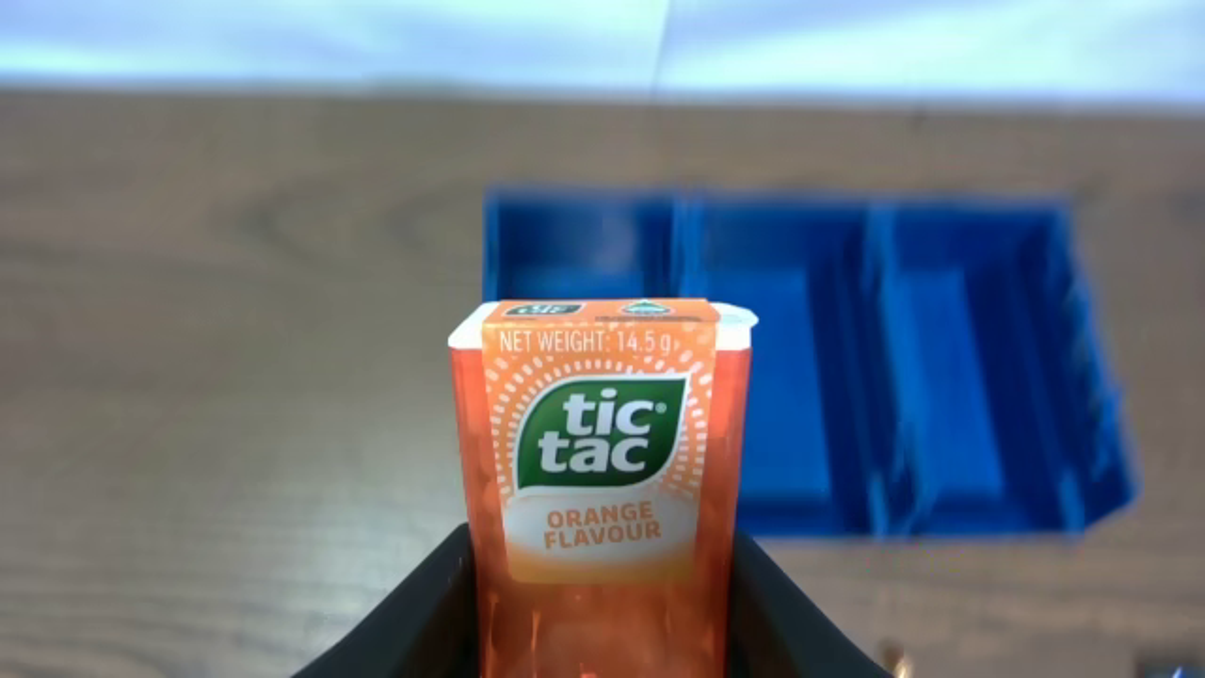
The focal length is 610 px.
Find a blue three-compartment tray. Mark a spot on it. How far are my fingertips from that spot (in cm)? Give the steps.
Where the fingertips would meet: pixel (591, 566), depth ≈ 9.6 cm
Blue three-compartment tray: pixel (980, 377), depth ≈ 36.0 cm
Forward = object depth − fingertip depth = 36.0 − 9.6 = 26.4 cm
Right of the fingertips ≈ 23.2 cm
Down from the fingertips ≈ -1.4 cm
Straight-line distance = √(forward² + right² + down²) = √(26.4² + 23.2² + (-1.4)²) = 35.2 cm
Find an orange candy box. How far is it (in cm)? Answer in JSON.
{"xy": [603, 479], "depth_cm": 7.2}
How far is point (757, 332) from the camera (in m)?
0.369
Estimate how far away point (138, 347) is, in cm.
34.7
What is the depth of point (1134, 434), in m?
0.369
